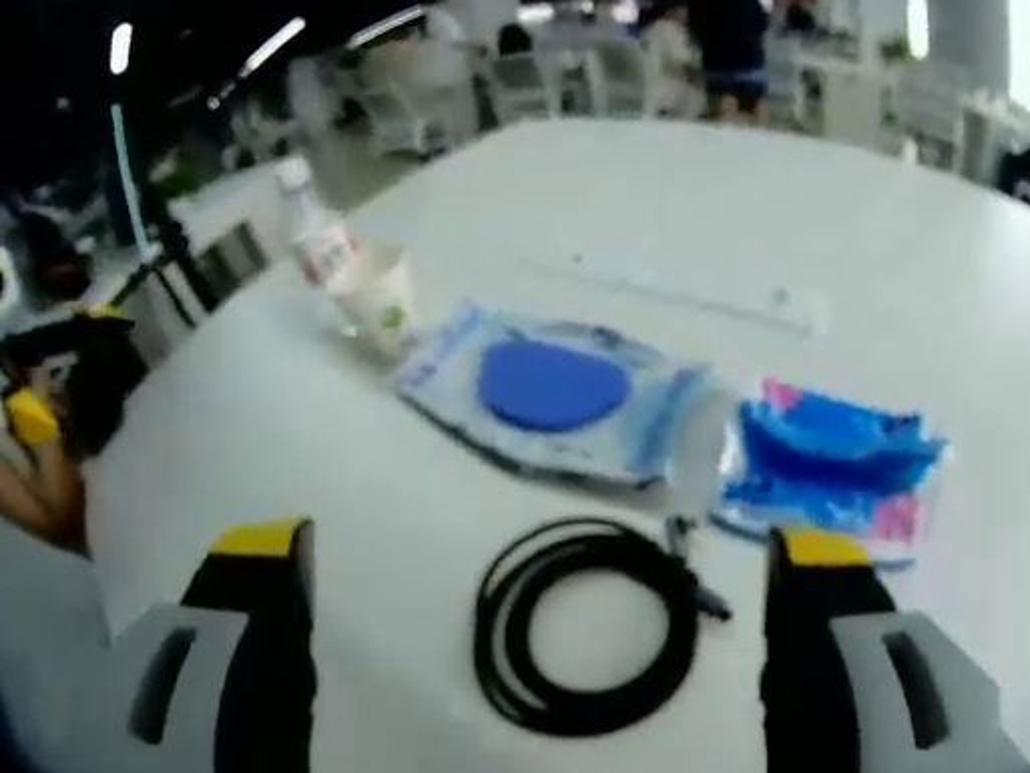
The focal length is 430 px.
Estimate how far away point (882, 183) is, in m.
0.452
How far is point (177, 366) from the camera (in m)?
0.451
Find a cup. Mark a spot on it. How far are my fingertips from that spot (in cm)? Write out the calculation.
Where the fingertips would meet: pixel (567, 515), depth ≈ 12.8 cm
Cup: pixel (368, 288), depth ≈ 30.0 cm
Forward = object depth - fingertip depth = 30.0 - 12.8 = 17.2 cm
Right of the fingertips ≈ -13.3 cm
Down from the fingertips ≈ -9.5 cm
Straight-line distance = √(forward² + right² + down²) = √(17.2² + (-13.3)² + (-9.5)²) = 23.7 cm
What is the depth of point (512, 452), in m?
0.244
